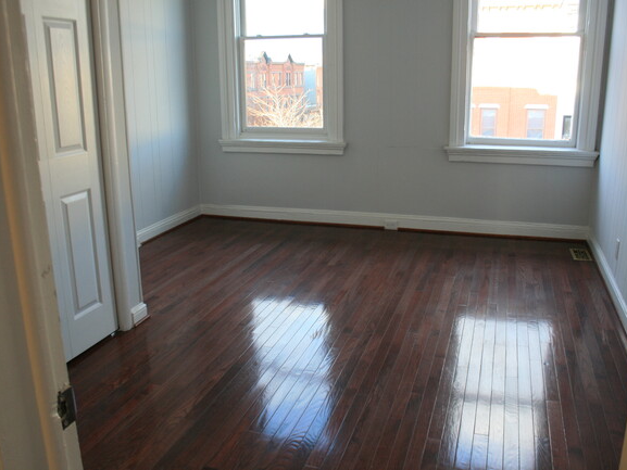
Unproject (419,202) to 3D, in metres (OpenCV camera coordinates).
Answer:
(0.93, -0.28, 5.45)

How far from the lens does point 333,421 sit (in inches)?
101

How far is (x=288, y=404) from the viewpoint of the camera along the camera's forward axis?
8.84 feet

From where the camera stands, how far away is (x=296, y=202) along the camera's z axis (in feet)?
19.1

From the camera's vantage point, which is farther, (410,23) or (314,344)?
(410,23)

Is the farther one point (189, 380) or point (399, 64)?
point (399, 64)

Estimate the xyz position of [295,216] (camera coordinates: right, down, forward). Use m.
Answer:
(-0.17, -0.17, 5.83)

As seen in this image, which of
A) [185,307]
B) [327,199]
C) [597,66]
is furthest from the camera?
[327,199]

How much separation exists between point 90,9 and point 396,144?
300 centimetres

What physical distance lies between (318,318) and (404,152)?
225 centimetres

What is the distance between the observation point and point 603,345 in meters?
3.24

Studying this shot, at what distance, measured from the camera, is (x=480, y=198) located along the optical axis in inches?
208

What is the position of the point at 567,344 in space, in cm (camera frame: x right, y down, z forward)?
(133, 57, 326)

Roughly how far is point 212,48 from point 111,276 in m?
2.99

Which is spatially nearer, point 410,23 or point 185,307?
point 185,307

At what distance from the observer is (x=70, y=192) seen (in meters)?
2.99

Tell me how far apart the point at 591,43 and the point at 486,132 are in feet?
3.33

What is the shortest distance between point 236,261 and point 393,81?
79.6 inches

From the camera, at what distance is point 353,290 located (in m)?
4.10

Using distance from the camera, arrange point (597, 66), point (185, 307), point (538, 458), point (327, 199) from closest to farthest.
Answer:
1. point (538, 458)
2. point (185, 307)
3. point (597, 66)
4. point (327, 199)

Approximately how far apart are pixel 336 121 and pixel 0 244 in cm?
485

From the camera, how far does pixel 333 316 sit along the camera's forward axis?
12.0 ft

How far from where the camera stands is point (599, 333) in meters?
3.38
